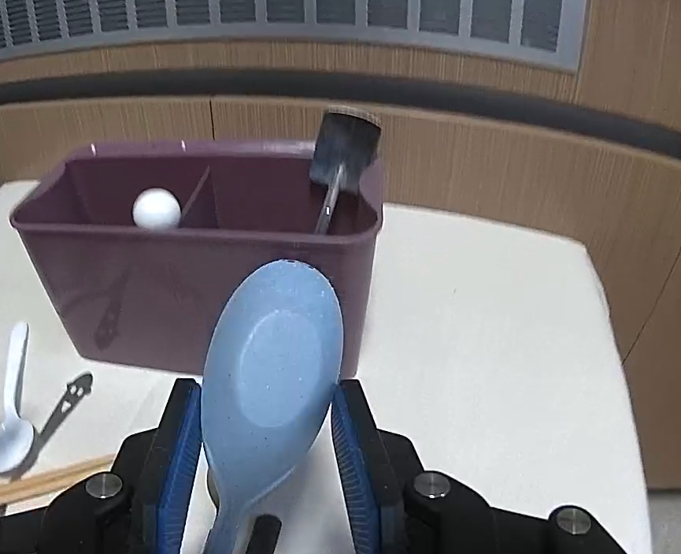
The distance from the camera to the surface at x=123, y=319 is 23.8 cm.
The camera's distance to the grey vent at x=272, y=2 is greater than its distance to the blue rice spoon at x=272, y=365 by 20.1 cm.
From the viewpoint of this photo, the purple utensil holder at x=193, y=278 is 21.3 cm away.
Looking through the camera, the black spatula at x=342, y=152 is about 24.3 cm away.
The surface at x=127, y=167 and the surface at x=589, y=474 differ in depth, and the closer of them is the surface at x=589, y=474.
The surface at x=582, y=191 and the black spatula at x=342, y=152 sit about 23.3 cm from each other.
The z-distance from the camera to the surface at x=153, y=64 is 35.3 cm.
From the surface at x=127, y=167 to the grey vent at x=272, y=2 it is 16.6 cm.
